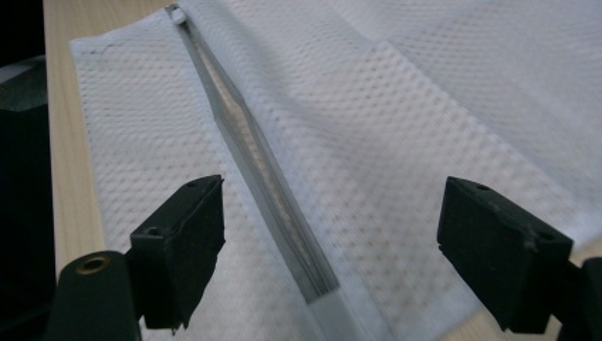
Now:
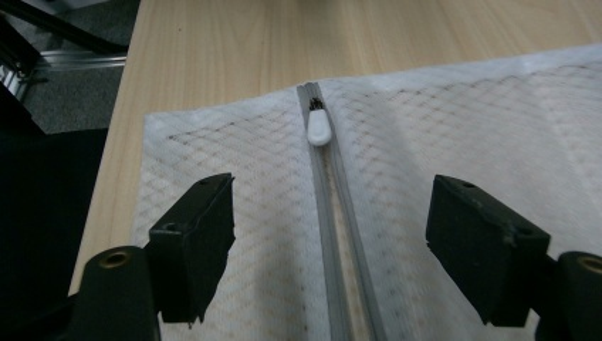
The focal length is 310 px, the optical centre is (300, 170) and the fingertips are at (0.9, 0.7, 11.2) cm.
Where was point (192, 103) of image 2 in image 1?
[97, 28]
